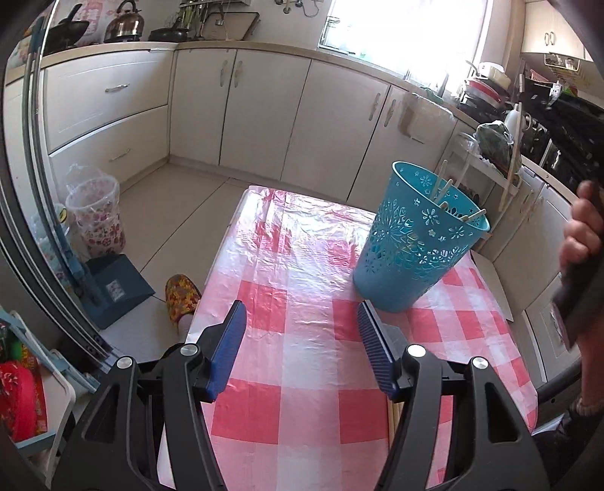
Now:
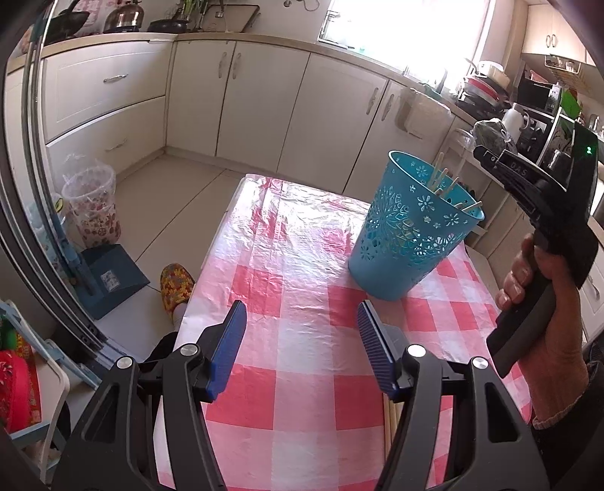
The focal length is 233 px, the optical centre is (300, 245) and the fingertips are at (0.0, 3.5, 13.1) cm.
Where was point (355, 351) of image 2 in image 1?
[360, 364]
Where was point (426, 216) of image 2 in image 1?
[431, 229]
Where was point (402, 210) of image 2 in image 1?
[406, 224]
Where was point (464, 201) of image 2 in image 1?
[469, 212]
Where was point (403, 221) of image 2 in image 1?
[408, 234]
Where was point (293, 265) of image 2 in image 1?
[298, 279]
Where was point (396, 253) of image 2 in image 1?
[400, 266]
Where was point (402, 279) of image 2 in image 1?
[408, 291]
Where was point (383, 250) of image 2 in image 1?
[388, 263]
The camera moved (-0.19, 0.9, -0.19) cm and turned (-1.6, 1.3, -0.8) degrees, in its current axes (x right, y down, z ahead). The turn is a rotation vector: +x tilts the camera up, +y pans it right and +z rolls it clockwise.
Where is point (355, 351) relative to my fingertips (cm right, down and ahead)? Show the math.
Match in image 1: (360, 364)
Lens distortion: too large to triangulate
Estimated depth ≈ 21.8 cm
Right of the camera ≈ 5.7 cm
Down from the camera ≈ 10.9 cm
Offset = (right, down, depth) - fingertips = (5.7, 10.9, 21.8) - (0.0, 3.5, 13.1) = (5.7, 7.4, 8.7) cm
Would the fingertips close on that exact spot? no
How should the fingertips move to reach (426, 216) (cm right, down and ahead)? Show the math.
Match in image 1: (431, 229)
Lens distortion: too large to triangulate
Estimated depth ≈ 19.0 cm
Right of the camera ≈ 11.6 cm
Down from the camera ≈ -2.7 cm
Offset = (right, down, depth) - fingertips = (11.6, -2.7, 19.0) - (0.0, 3.5, 13.1) = (11.6, -6.2, 5.9) cm
Would the fingertips close on that exact spot? no
